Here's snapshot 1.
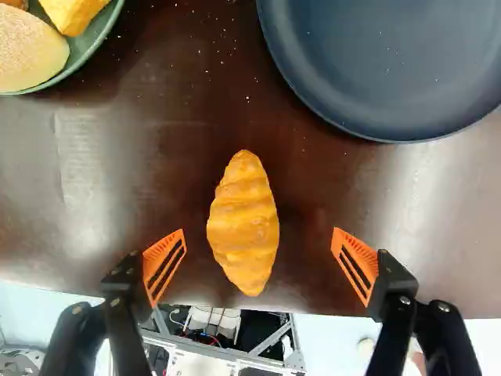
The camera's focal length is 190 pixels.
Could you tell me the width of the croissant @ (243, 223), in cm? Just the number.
6.4
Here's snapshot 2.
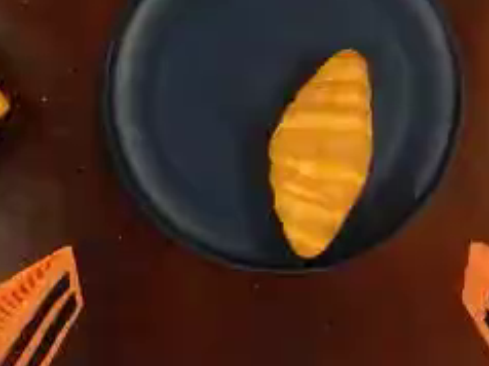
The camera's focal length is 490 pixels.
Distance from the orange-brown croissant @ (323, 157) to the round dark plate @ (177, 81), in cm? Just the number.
12.7
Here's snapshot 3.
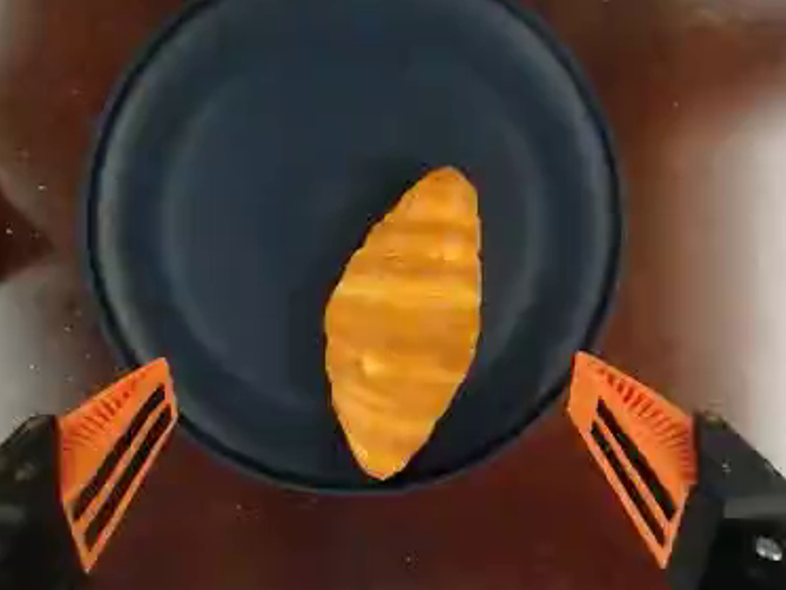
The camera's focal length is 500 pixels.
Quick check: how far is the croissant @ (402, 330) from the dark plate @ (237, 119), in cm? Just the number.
13.2
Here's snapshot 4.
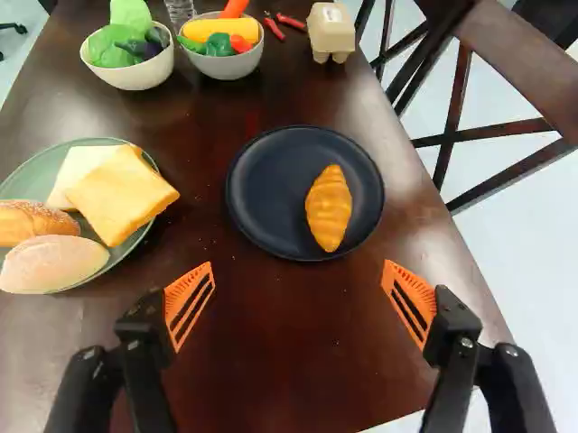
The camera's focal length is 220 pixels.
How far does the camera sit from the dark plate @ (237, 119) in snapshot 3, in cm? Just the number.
24.8
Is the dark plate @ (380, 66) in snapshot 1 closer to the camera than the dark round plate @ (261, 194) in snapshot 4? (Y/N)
Y
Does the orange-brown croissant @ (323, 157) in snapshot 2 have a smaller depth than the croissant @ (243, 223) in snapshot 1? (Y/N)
N
